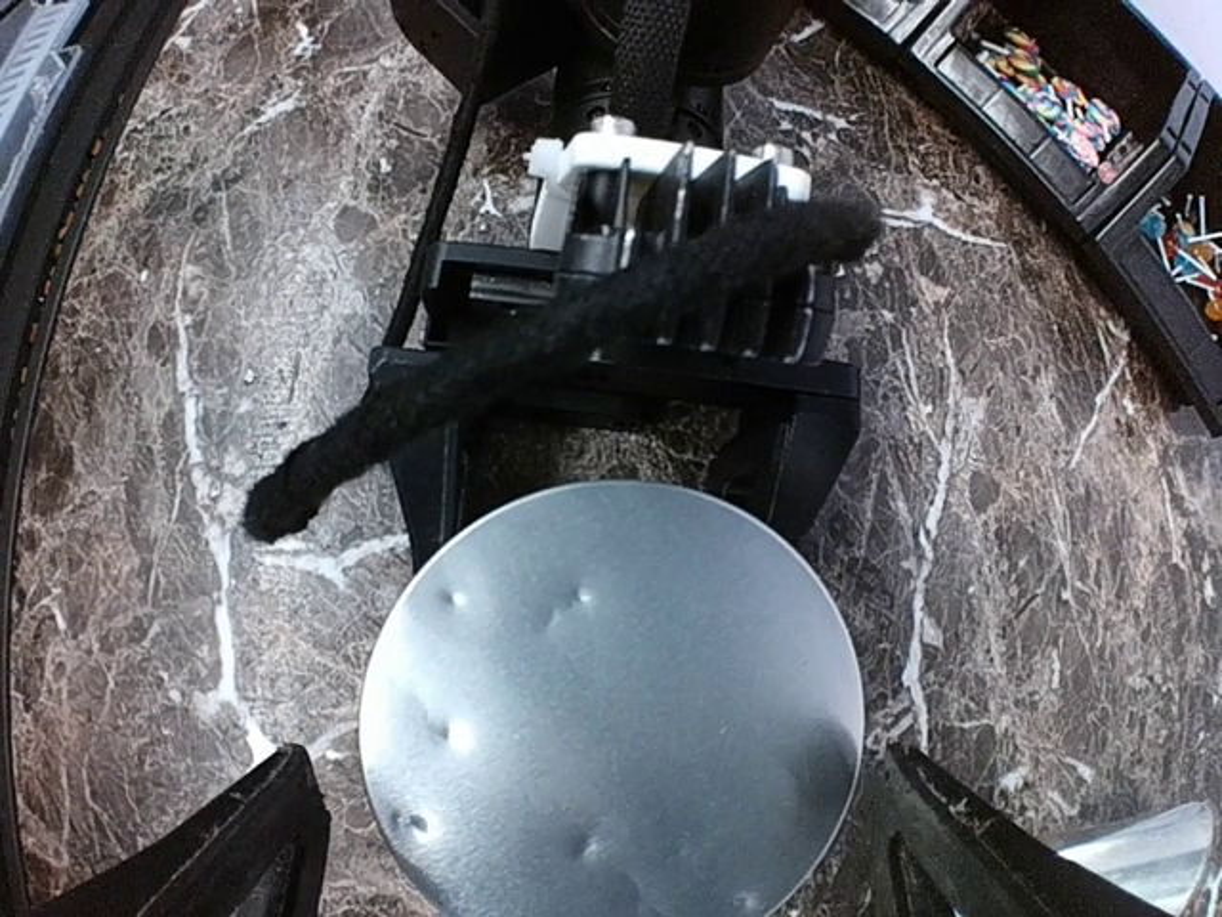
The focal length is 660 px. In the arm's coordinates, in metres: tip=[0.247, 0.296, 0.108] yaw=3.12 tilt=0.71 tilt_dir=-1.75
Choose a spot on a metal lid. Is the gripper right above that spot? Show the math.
Metal lid: at (613, 717)
Going straight down, the gripper lands at: (595, 791)
Offset right in the picture ≈ 0.003 m
Offset up in the picture ≈ 0.012 m
Picture right, in the arm's axes = (cos(yaw), sin(yaw)) = (cos(3.12), sin(3.12)) = (-1.000, 0.022)
Picture up, in the arm's axes = (-sin(yaw), cos(yaw)) = (-0.022, -1.000)
Move = offset right × picture right + offset up × picture up = 0.003 × (-1.000, 0.022) + 0.012 × (-0.022, -1.000) = (-0.003, -0.012) m
New position = tip + move = (0.247, 0.296) + (-0.003, -0.012) = (0.244, 0.284) m
Distance to move = √((-0.003)² + (-0.012)²) = 0.012 m
Lined up (within 0.02 m)? 0.012 < 0.02, so yes
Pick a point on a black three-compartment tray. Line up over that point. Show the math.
Black three-compartment tray: at (1020, 151)
Going straight down, the gripper lands at: (595, 791)
Offset right in the picture ≈ 0.204 m
Offset up in the picture ≈ 0.218 m
Picture right, in the arm's axes = (cos(yaw), sin(yaw)) = (cos(3.12), sin(3.12)) = (-1.000, 0.022)
Picture up, in the arm's axes = (-sin(yaw), cos(yaw)) = (-0.022, -1.000)
Move = offset right × picture right + offset up × picture up = 0.204 × (-1.000, 0.022) + 0.218 × (-0.022, -1.000) = (-0.209, -0.214) m
New position = tip + move = (0.247, 0.296) + (-0.209, -0.214) = (0.038, 0.082) m
Distance to move = √((-0.209)² + (-0.214)²) = 0.299 m
Already lined up (within 0.02 m)? 0.299 ≥ 0.02, so no
